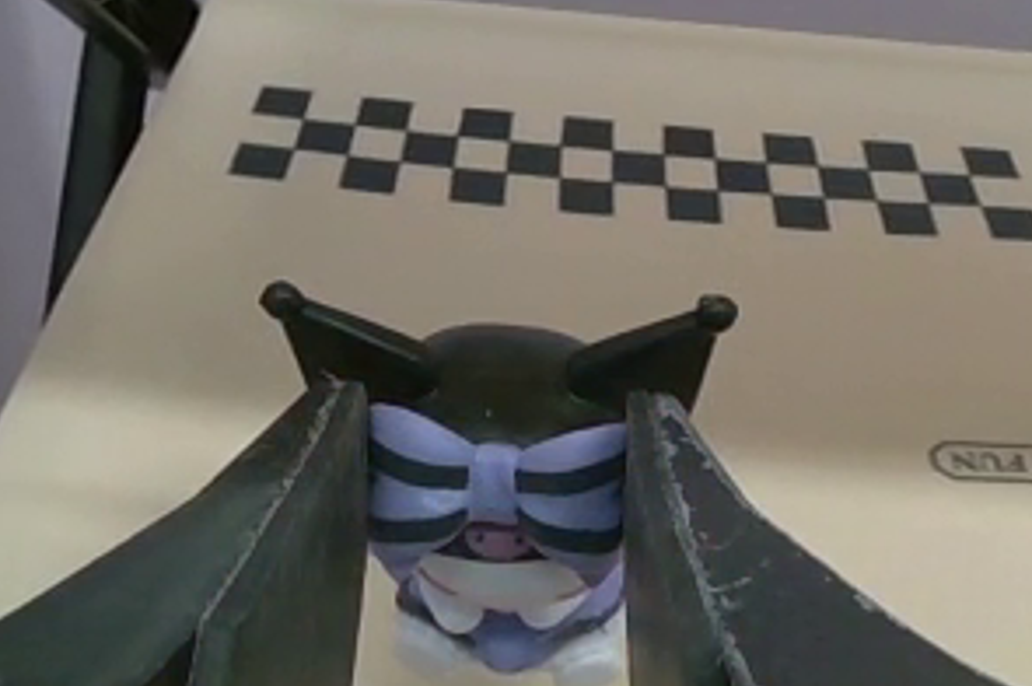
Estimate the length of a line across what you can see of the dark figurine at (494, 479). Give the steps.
True span ≈ 4.0 cm
Edges: (488, 667), (499, 328)
Apparent span = √((499 − 488)² + (667 − 328)²) = 339 px
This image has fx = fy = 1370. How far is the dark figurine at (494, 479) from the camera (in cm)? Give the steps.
Distance = focal length × true span ÷ apparent span = 1370 × 4.0 ÷ 339 = 16.2 cm
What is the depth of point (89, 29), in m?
0.299
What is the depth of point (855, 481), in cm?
24.4
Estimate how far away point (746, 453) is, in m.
0.248
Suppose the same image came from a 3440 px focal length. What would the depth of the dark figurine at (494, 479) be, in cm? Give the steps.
Distance = focal length × true span ÷ apparent span = 3440 × 4.0 ÷ 339 = 40.6 cm
